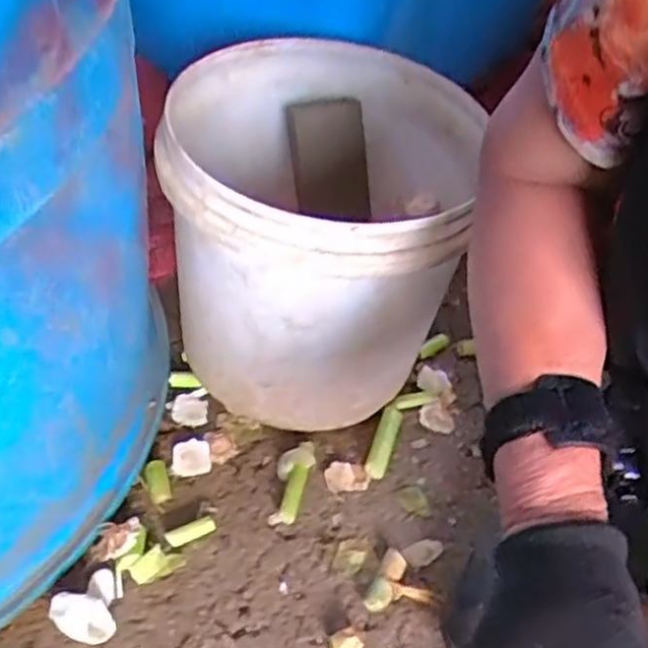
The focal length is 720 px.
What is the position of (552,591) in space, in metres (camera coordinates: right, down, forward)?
(0.089, 0.104, 0.281)

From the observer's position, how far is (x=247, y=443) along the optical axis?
61.4cm

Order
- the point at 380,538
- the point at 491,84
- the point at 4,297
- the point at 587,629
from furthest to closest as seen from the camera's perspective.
the point at 491,84, the point at 380,538, the point at 4,297, the point at 587,629

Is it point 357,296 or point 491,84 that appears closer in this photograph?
point 357,296

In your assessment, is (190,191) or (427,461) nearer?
(190,191)

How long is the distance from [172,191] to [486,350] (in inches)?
9.23

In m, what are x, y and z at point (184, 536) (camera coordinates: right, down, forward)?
(-0.105, 0.160, 0.544)

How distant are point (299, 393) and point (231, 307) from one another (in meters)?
0.10

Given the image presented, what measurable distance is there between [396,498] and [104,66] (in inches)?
14.98

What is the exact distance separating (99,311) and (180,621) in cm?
23.0

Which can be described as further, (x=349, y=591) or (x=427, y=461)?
(x=427, y=461)

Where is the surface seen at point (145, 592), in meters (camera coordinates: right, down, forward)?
(-0.129, 0.194, 0.520)

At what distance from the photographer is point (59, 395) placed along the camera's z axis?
0.43 metres

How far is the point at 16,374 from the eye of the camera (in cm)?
38.8

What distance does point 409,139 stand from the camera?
23.90 inches

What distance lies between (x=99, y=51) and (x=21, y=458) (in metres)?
0.24

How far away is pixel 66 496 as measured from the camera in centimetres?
50.4

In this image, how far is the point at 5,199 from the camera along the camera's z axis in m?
0.34

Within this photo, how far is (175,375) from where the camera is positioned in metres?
0.65

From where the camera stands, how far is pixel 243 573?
1.754 feet

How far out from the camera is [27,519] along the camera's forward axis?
473 mm

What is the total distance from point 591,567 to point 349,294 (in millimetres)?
242

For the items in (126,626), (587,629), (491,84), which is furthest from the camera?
(491,84)
